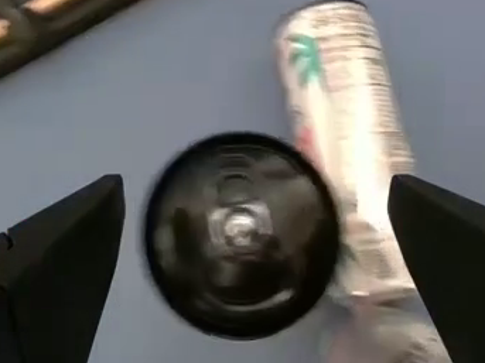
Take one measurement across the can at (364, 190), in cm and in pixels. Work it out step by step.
True size ≈ 15.8 cm
Edges: (315, 3), (393, 298)
Size in the image = sqrt((393 - 315)^2 + (298 - 3)^2) = 305 px
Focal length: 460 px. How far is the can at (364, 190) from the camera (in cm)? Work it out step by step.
Depth = focal length * true size / size in the image = 460 * 15.8 / 305 = 23.8 cm
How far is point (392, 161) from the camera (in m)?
0.230
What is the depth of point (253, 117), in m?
0.295
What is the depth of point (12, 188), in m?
0.299
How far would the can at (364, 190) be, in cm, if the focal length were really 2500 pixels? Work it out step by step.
Depth = focal length * true size / size in the image = 2500 * 15.8 / 305 = 129.5 cm
